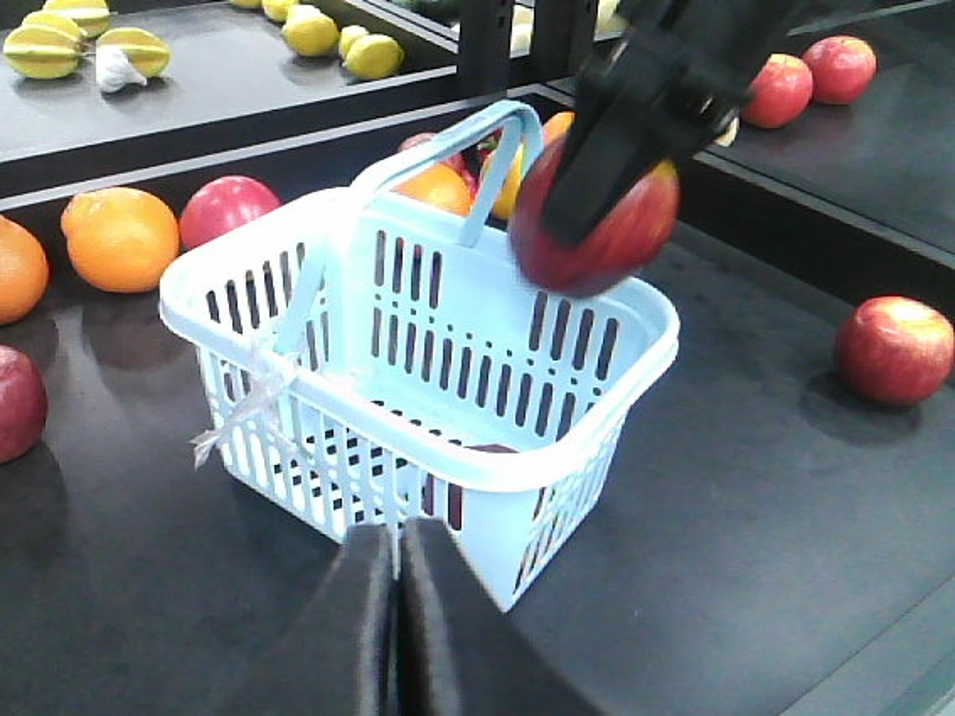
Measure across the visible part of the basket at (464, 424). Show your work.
Real size ≈ 29.1 cm
Opposite edges: (303, 197), (555, 551)
Size in the image = √((555 - 303)² + (551 - 197)²) = 435 px
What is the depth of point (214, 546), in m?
0.528
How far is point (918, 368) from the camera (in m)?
0.604
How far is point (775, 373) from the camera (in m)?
0.679
